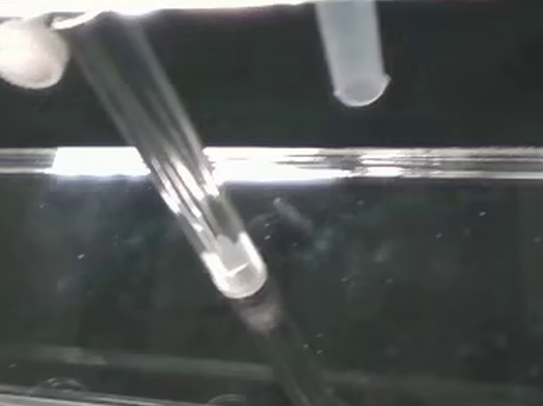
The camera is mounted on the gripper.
Question: The point at [260, 213] — depth?
Answer: The depth is 325 millimeters.

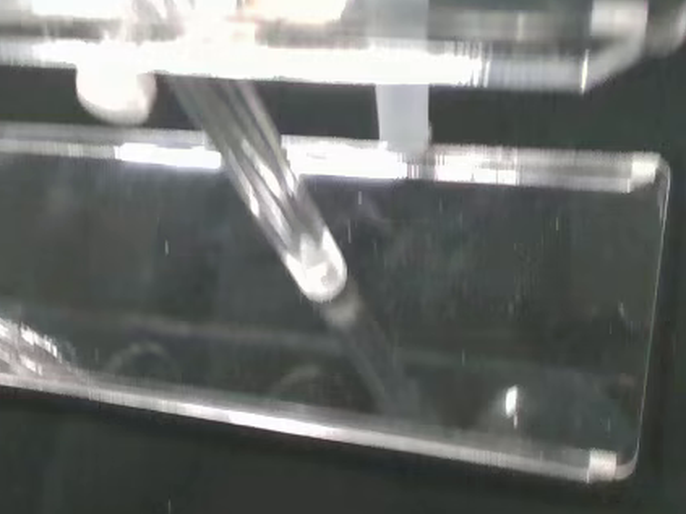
Question: The point at [432, 156] — depth?
Answer: The depth is 328 millimeters.

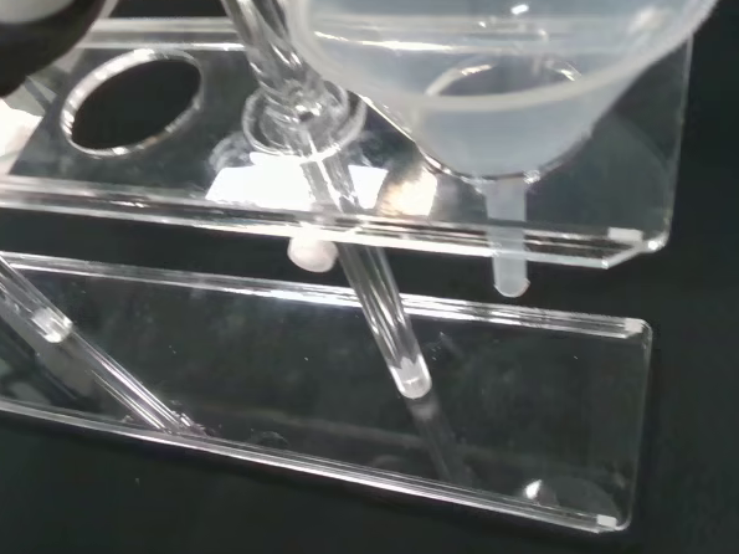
Question: The point at [379, 476] — depth?
Answer: The depth is 326 millimeters.

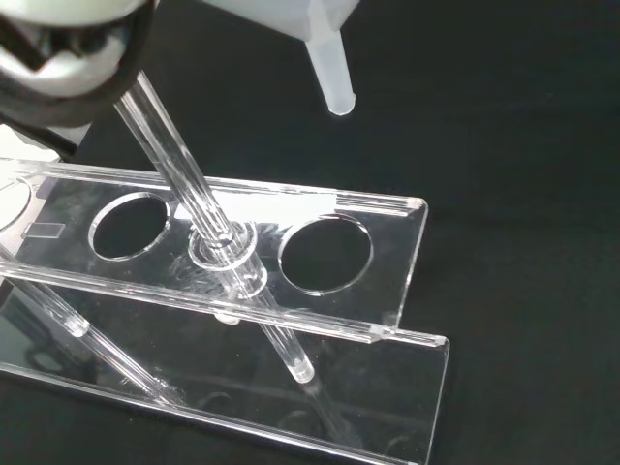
Question: The point at [77, 436] — depth?
Answer: The depth is 454 millimeters.

